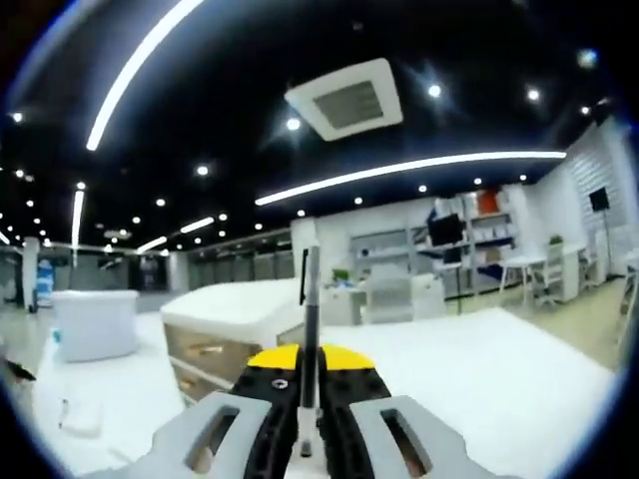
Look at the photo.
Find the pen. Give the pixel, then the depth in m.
<310, 329>, 0.1 m

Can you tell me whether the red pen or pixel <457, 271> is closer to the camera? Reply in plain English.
There isn't a red pen in this view.

